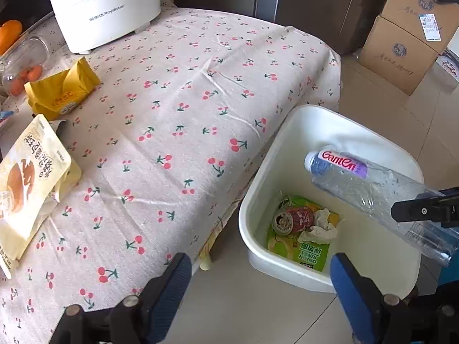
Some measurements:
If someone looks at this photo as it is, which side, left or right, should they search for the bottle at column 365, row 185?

Right

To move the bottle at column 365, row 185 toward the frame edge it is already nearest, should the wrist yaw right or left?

Left

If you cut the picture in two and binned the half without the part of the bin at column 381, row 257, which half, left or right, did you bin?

Left

